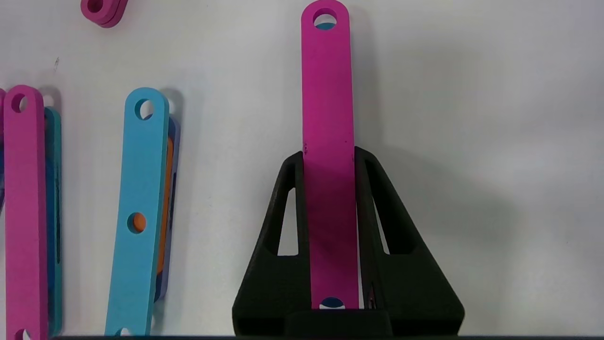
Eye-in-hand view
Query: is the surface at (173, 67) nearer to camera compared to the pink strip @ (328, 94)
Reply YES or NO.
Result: NO
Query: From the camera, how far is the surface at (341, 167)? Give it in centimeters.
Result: 12.1 centimeters
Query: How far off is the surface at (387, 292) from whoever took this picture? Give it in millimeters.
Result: 75 millimeters
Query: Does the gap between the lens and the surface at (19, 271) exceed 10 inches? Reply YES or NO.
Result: NO
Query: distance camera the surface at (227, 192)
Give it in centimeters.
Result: 13.9 centimeters
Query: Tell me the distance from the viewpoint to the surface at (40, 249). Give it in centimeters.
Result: 14.3 centimeters
